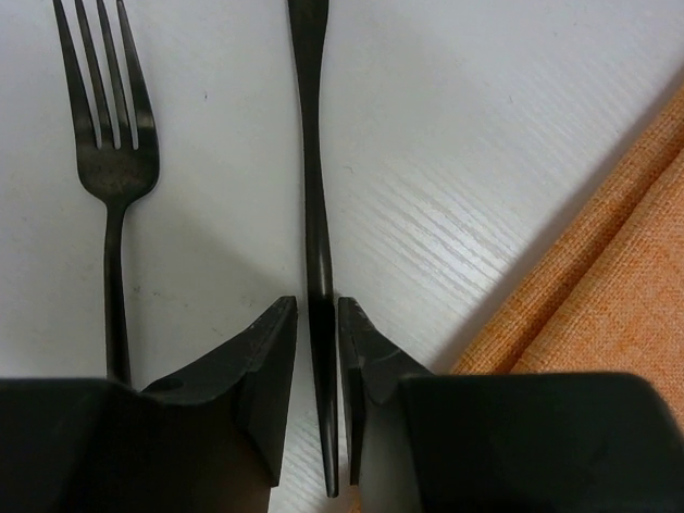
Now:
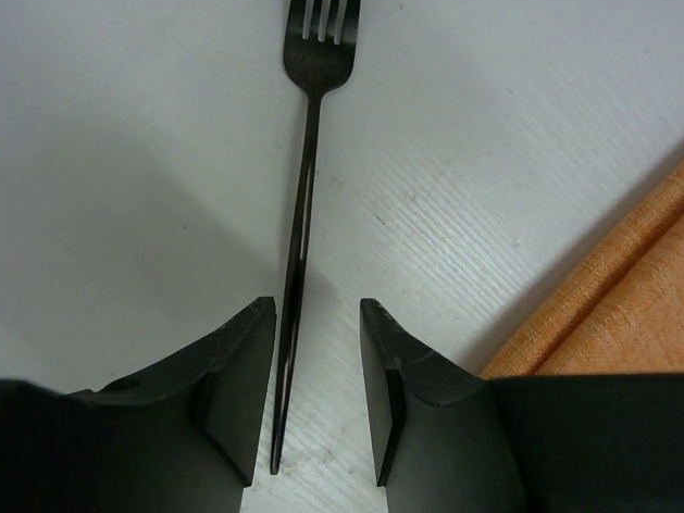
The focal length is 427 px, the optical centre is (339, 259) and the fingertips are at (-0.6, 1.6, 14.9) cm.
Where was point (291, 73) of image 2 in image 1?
[89, 188]
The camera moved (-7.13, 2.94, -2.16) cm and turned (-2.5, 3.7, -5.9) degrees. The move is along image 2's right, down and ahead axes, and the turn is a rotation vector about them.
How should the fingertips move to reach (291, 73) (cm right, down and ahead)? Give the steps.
In image 1: (89, 188)
Lens distortion: small
Corrected for the turn = (89, 188) rotated by (2.5, -3.7, 5.9) degrees = (58, 137)
Disparity in x = 58 - 291 = -233 px
Pixels from centre = 58 - 339 = -281 px
Depth = (focal length × move right - pixels from centre × move ahead) / disparity = (427 × (-7.13) - (-281) × (-2.16)) / (-233) = (-3044.51 - 606.96) / (-233) = -3651.47 / (-233) = 15.7 cm
Right of the camera = (x - centre x) × depth / focal length = (291 - 339) × 15.7 / 427 = -1.8 cm
Down from the camera = (y - centre y) × depth / focal length = (73 - 259) × 15.7 / 427 = -6.8 cm
From the fingertips = (right, down, depth) - fingertips = (-1.8, -6.8, 15.7) - (-0.6, 1.6, 14.9) = (-1.2, -8.4, 0.8) cm
Is that point where the fingertips would close? no
